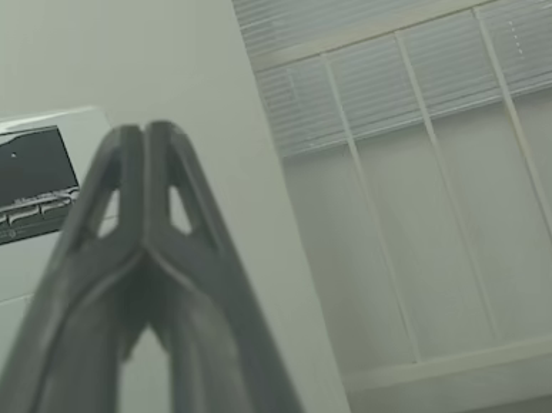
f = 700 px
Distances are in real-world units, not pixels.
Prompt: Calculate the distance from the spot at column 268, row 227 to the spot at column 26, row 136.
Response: 85.7 cm.

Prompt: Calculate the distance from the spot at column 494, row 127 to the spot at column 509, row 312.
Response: 43.3 cm.

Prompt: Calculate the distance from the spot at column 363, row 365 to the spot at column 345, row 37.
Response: 80.6 cm.

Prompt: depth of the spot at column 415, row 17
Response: 164.3 cm.

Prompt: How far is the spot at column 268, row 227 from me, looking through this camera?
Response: 135.0 cm.

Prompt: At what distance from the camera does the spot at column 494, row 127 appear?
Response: 169.9 cm.

